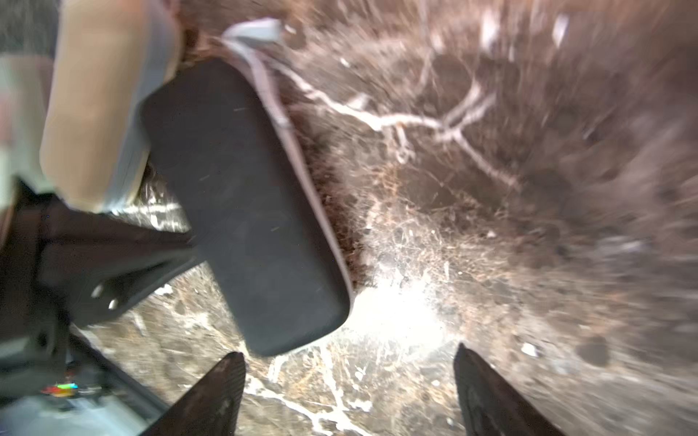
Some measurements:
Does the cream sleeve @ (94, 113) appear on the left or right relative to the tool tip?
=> left
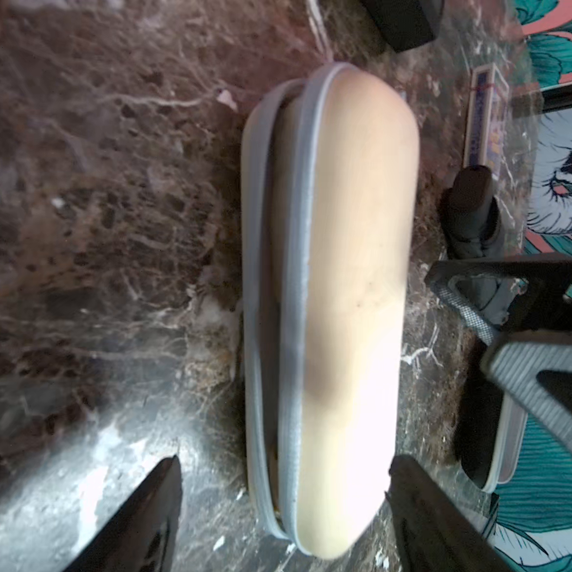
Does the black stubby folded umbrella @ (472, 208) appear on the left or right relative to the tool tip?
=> right
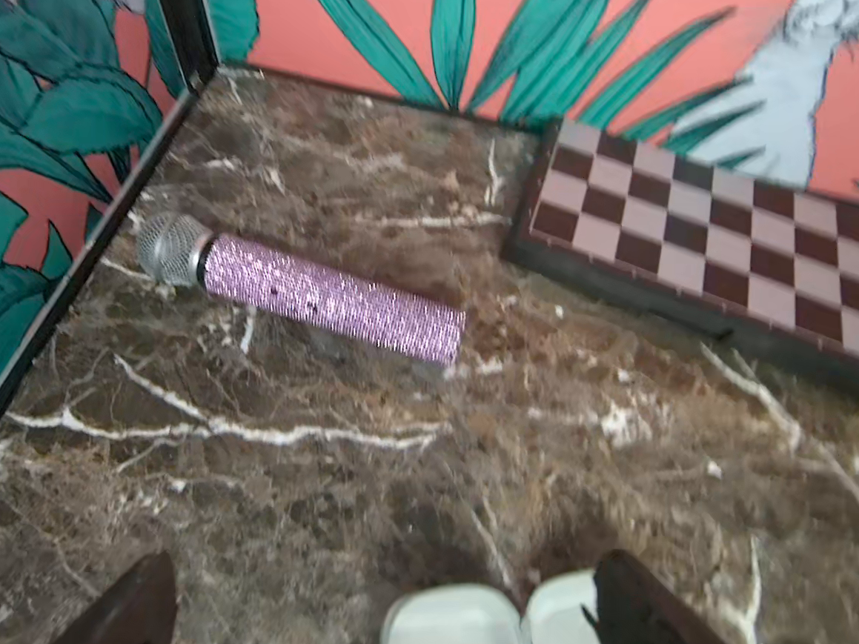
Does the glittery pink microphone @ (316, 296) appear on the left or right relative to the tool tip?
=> left
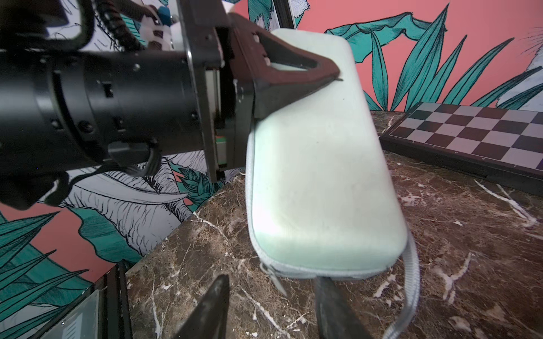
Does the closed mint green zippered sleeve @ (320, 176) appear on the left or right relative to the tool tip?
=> right
